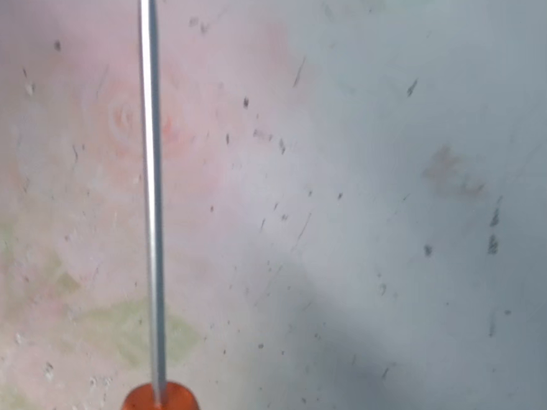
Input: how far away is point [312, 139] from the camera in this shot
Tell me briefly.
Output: Somewhere near 22.3 centimeters.
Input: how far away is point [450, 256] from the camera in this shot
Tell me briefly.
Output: Somewhere near 22.6 centimeters.
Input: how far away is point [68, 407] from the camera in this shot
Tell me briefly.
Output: Somewhere near 14.9 centimeters.
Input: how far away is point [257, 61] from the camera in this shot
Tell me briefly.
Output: Somewhere near 22.7 centimeters.
